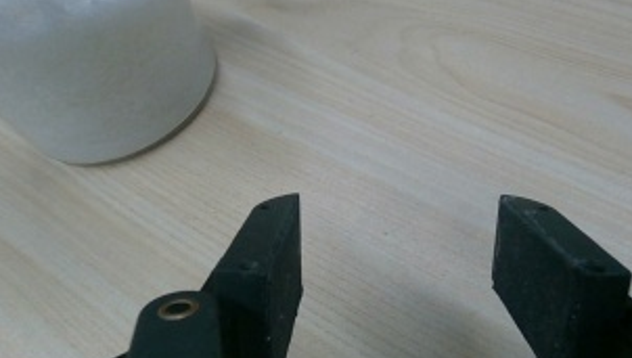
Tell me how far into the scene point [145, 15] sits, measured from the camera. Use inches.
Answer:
5.8 inches
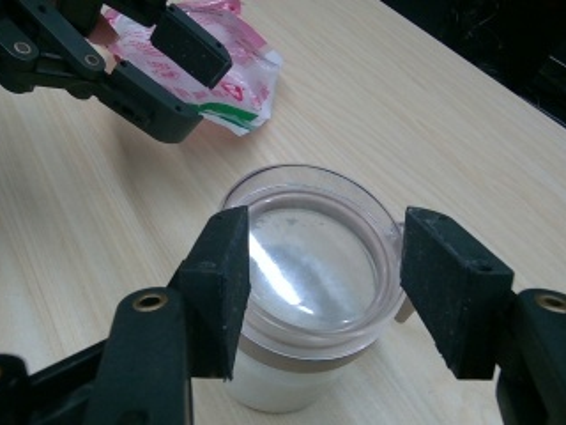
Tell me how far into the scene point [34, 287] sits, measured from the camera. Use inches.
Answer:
8.8 inches
